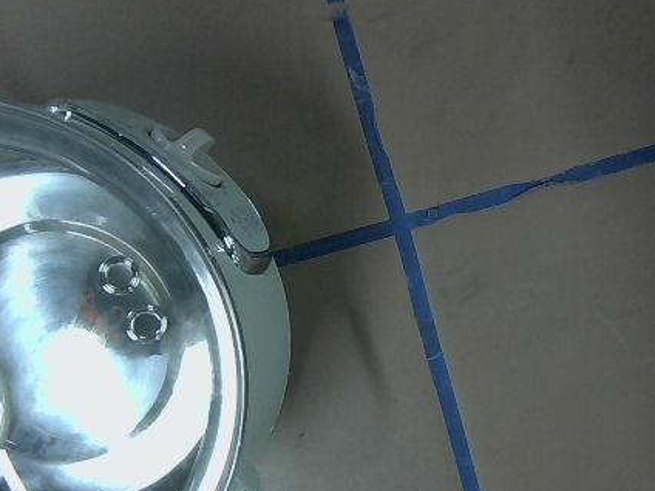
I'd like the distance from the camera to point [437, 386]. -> 43.4 centimeters
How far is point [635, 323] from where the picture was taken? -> 42.2 centimeters
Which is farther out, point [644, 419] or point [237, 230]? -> Point [644, 419]
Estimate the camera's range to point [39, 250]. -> 40.2 centimeters
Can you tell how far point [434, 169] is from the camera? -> 42.7 centimeters
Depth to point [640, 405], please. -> 42.4 centimeters
